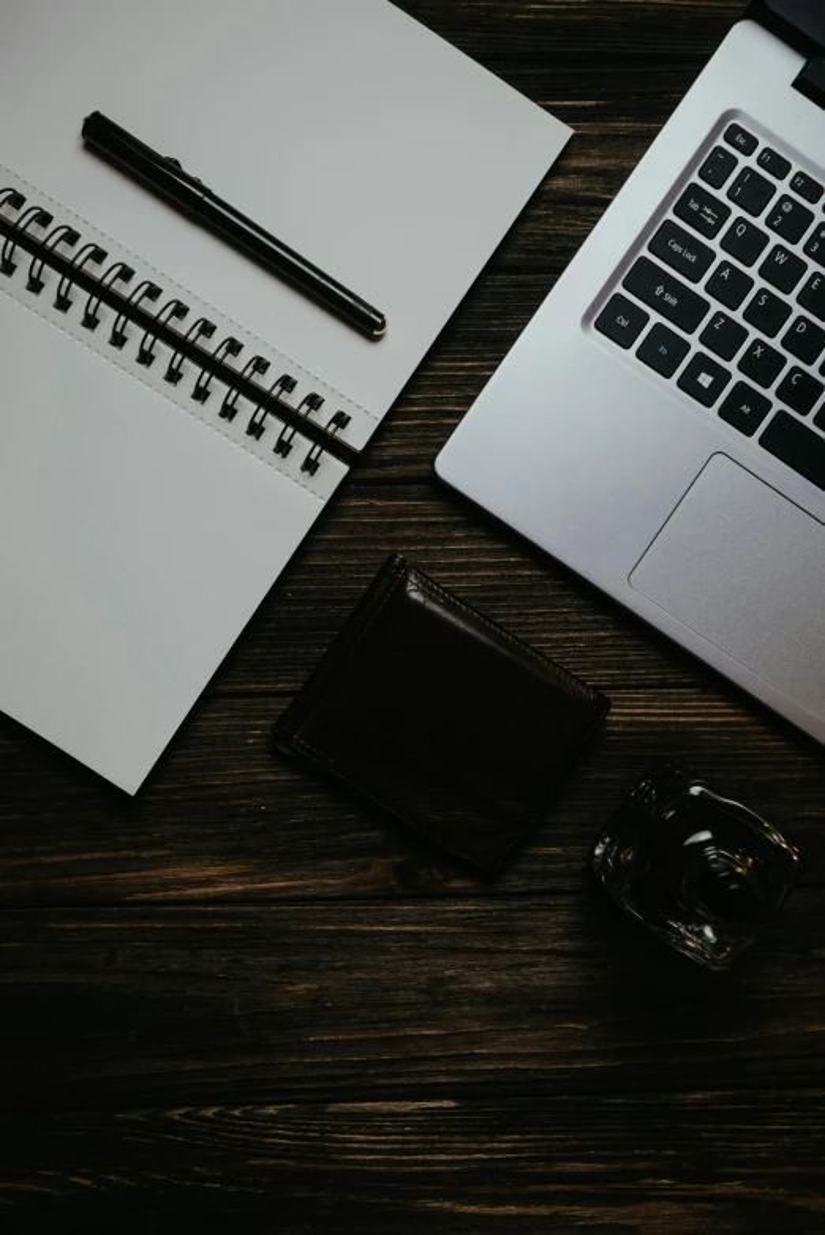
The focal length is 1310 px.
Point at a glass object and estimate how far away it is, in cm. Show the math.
Pixel: (694, 866)
Opposite edges: (620, 809), (764, 918)
Size in pixels = √((764 − 620)² + (918 − 809)²) = 181 px
True size ≈ 7.2 cm
Depth = focal length × true size ÷ size in pixels = 1310 × 7.2 ÷ 181 = 52.1 cm
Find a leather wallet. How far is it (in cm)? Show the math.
Pixel: (440, 717)
Opposite edges: (332, 648), (553, 790)
Size in pixels = √((553 − 332)² + (790 − 648)²) = 263 px
True size ≈ 10.8 cm
Depth = focal length × true size ÷ size in pixels = 1310 × 10.8 ÷ 263 = 53.8 cm
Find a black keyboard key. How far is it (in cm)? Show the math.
Pixel: (666, 294)
Opposite edges: (631, 270), (700, 319)
Size in pixels = √((700 − 631)² + (319 − 270)²) = 85 px
True size ≈ 3.4 cm
Depth = focal length × true size ÷ size in pixels = 1310 × 3.4 ÷ 85 = 52.4 cm
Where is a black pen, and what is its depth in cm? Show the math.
Pixel: (225, 220)
Opposite edges: (86, 122), (383, 330)
Size in pixels = √((383 − 86)² + (330 − 122)²) = 363 px
True size ≈ 14.7 cm
Depth = focal length × true size ÷ size in pixels = 1310 × 14.7 ÷ 363 = 53.0 cm
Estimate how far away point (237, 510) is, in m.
0.534
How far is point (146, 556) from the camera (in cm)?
52.9
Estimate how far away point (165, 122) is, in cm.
54.1
